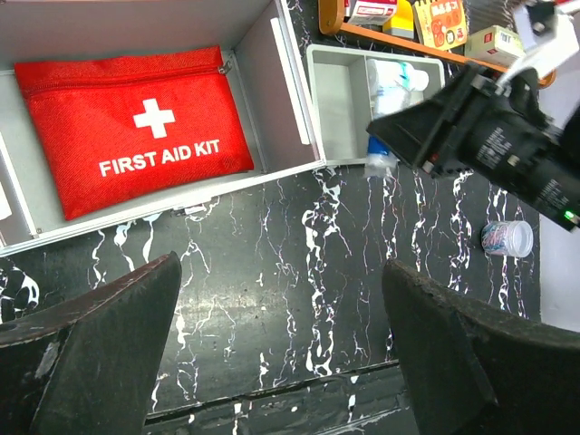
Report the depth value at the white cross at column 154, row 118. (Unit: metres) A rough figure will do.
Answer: Around 0.33 metres.
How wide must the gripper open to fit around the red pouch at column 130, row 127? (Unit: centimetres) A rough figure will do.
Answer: Around 13 centimetres, I'd say.
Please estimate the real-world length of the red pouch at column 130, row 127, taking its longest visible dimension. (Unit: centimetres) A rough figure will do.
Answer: Looks like 18 centimetres.
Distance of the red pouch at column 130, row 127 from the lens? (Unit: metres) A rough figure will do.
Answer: Depth: 0.32 metres.
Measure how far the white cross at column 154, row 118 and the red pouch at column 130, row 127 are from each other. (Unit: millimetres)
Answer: Estimated: 24 millimetres.
